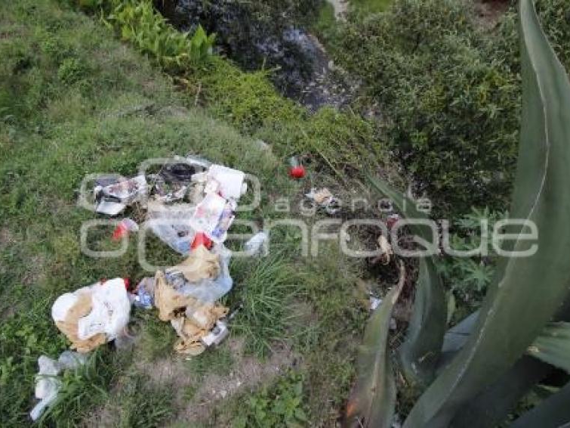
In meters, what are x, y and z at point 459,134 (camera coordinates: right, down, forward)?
(1.16, -0.52, 3.22)

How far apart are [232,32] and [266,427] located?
379cm

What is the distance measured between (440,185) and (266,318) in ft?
5.39

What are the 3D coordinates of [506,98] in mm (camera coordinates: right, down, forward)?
(1371, -713, 2997)

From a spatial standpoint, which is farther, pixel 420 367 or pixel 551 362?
pixel 420 367

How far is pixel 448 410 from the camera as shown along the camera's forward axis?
3.61 ft

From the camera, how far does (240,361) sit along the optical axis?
7.68 ft

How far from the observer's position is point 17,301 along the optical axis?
8.48 feet

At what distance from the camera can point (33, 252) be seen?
274 cm

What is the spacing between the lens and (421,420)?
3.84 ft

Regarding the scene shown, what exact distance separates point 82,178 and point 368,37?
2527 mm

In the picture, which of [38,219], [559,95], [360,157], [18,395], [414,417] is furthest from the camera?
[360,157]

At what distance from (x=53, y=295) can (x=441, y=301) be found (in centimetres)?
202

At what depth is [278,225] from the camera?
9.46 feet

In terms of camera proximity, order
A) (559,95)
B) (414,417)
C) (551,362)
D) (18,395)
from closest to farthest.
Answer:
1. (559,95)
2. (551,362)
3. (414,417)
4. (18,395)

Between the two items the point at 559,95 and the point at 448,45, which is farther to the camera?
the point at 448,45

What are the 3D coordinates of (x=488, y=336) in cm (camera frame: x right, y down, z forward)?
(36, 21, 85)

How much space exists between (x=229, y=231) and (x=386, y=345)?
59.0 inches

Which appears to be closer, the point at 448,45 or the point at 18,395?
the point at 18,395

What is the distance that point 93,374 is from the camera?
224 cm

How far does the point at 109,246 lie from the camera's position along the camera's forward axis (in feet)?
8.88

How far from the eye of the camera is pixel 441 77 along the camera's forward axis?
325 cm

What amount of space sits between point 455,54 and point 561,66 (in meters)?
2.77
